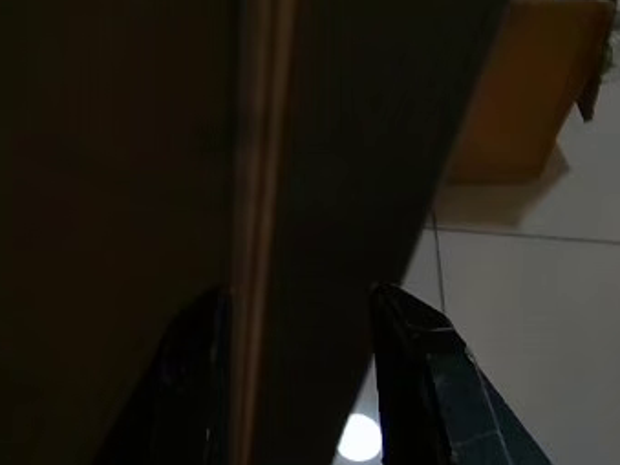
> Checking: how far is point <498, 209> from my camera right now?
Close to 952 millimeters.
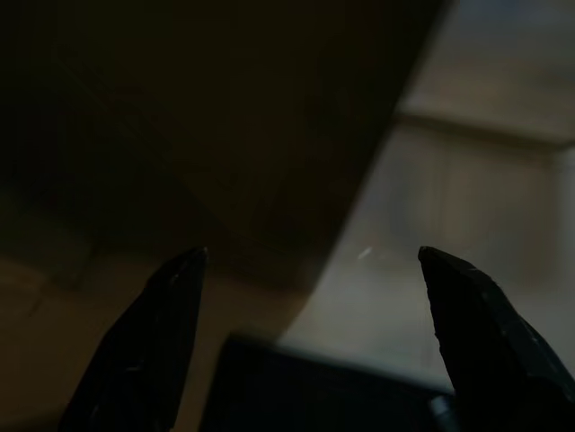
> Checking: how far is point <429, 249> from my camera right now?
Close to 112 millimeters.
